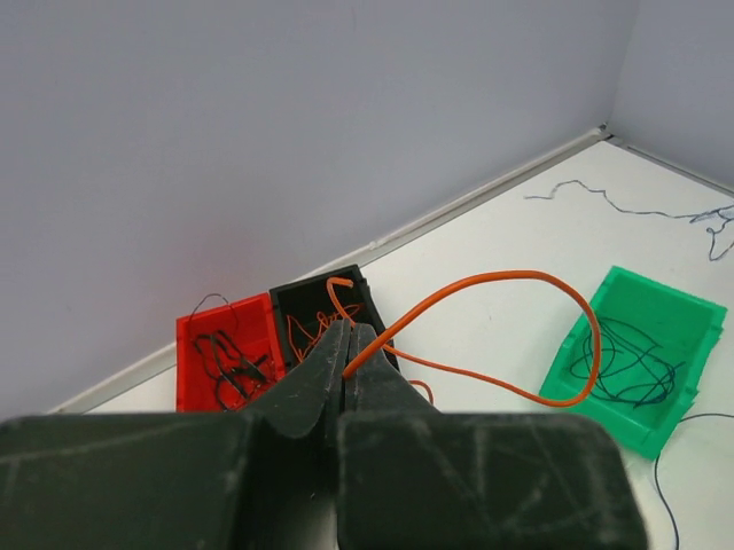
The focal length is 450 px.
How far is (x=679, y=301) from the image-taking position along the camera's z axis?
0.491m

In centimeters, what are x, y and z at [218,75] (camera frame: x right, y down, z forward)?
(-16.1, -21.9, 47.2)

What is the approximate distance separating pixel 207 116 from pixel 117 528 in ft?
1.730

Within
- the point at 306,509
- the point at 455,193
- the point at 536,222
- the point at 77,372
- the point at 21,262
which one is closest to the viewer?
the point at 306,509

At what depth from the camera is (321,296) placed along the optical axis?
594 mm

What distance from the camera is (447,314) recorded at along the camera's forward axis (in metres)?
0.611

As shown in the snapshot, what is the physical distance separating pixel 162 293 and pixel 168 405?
144 mm

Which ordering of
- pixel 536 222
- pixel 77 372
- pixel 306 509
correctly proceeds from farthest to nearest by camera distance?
pixel 536 222
pixel 77 372
pixel 306 509

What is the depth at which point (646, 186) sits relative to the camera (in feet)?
2.431

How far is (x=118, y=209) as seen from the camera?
49.8cm

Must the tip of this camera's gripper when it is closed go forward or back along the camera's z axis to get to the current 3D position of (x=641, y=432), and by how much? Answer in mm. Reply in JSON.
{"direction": "forward", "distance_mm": 275}

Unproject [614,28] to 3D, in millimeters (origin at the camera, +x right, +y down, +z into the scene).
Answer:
(410, -426, 746)

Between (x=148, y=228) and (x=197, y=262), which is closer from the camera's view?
(x=148, y=228)

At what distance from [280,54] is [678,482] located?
0.603 metres

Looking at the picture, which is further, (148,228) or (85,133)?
(148,228)

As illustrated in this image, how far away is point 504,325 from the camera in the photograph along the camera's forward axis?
0.586 metres

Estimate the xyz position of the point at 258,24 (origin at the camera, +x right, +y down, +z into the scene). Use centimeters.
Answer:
(-11.6, -26.7, 46.3)

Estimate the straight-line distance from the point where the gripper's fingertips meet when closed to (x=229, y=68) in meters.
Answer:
0.430

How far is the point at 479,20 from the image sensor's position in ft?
1.966

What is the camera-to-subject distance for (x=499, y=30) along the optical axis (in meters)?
0.626

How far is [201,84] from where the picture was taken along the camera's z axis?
0.468 metres

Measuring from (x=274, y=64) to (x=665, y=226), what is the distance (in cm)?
60.0

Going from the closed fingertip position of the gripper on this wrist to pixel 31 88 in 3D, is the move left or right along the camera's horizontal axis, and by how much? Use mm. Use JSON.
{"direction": "left", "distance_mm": 297}

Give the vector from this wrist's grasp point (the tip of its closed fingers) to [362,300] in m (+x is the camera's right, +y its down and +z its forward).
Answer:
(-0.003, 0.008, 0.406)

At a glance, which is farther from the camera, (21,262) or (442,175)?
(442,175)

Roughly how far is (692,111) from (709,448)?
579mm

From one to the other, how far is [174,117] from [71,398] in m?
0.411
